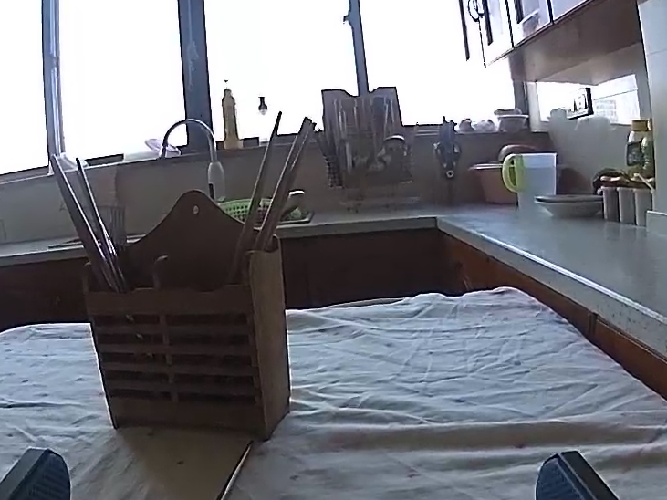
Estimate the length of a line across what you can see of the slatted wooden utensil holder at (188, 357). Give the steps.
Physical size ≈ 18.5 cm
Opposite edges: (177, 202), (193, 427)
Size in the image = sqrt((193 - 177)^2 + (427 - 202)^2) = 226 px
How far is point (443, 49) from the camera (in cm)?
206.7
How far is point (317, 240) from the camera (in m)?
1.498
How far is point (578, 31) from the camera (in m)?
1.149
